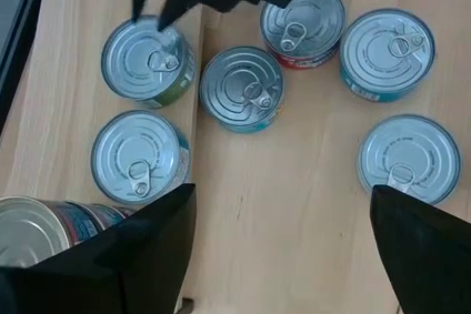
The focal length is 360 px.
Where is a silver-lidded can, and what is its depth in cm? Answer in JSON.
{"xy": [243, 77], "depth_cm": 36.4}
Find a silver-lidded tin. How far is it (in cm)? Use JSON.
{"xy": [147, 54], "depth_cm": 33.6}
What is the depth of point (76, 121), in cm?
37.2
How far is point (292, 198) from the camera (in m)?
0.361
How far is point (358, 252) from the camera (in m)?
0.340
